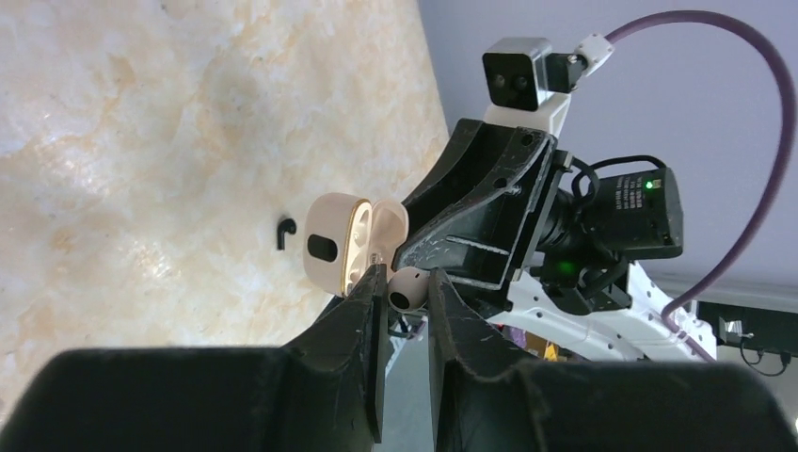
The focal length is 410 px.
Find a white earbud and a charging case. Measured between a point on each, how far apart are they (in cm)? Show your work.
White earbud: pixel (408, 282), depth ≈ 14.4 cm
Charging case: pixel (356, 230), depth ≈ 20.2 cm
Difference in the image plane ≈ 3.1 cm
Depth difference = 20.2 - 14.4 = 5.8 cm
Total distance = √(difference in the image plane² + depth difference²) = √(3.1² + 5.8²) = 6.6 cm
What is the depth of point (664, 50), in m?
0.536
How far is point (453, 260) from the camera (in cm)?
24.1
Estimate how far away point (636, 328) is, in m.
0.405
